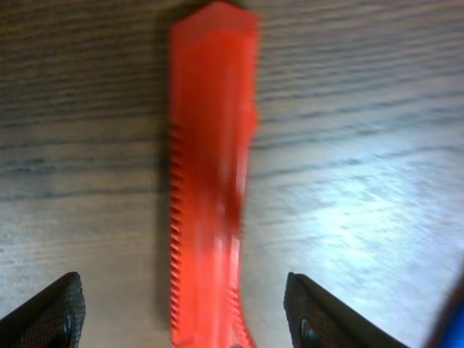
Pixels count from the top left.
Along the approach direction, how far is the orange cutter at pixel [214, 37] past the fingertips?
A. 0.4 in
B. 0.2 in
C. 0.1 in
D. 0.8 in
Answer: D
